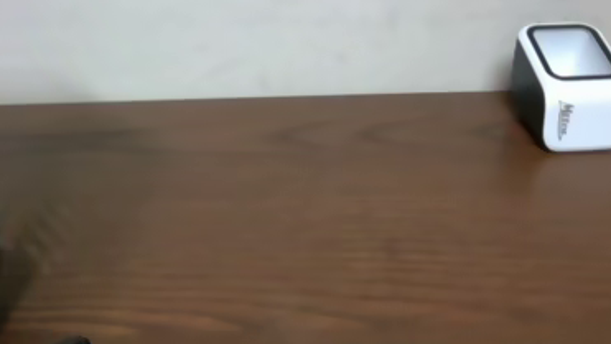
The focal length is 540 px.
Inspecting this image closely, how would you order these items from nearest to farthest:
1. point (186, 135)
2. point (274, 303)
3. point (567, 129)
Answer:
point (274, 303) → point (567, 129) → point (186, 135)

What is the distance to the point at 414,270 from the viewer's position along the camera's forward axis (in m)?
0.35

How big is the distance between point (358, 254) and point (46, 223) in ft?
0.79

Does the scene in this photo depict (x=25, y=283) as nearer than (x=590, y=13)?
Yes

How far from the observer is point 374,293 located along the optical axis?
1.110ft

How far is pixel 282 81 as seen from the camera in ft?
2.00

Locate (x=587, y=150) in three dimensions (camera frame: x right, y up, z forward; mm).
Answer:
(261, 20, 475)

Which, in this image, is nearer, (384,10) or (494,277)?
(494,277)

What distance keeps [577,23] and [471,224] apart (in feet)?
0.87

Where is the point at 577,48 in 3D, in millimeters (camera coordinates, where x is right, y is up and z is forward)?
(258, 117, 489)

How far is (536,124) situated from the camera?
18.99 inches

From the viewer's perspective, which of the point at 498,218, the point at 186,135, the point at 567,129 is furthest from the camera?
the point at 186,135

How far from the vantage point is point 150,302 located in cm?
34.6

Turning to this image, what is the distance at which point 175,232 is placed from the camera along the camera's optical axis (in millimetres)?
406

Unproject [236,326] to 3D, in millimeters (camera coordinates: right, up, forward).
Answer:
(-41, -93, 323)

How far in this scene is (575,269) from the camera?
1.132 feet

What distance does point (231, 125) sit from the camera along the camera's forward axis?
21.92 inches

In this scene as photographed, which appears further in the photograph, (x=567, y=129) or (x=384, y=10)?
(x=384, y=10)

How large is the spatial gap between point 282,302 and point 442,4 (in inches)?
14.77

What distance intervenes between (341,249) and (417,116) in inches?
9.02

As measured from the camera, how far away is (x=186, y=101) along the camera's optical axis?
0.62m

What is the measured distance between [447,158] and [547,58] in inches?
5.31

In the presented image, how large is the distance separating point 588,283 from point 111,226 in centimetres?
34.3
